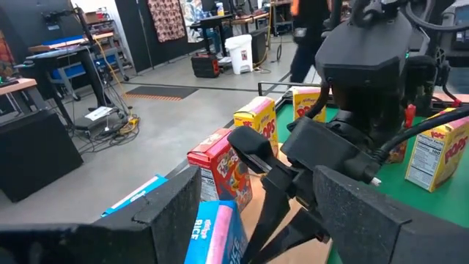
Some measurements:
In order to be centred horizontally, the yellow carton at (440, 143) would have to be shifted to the left.
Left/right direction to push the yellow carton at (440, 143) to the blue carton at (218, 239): left.
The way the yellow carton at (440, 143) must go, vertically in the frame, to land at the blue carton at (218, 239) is down.
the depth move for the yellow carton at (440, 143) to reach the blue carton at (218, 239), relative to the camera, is closer
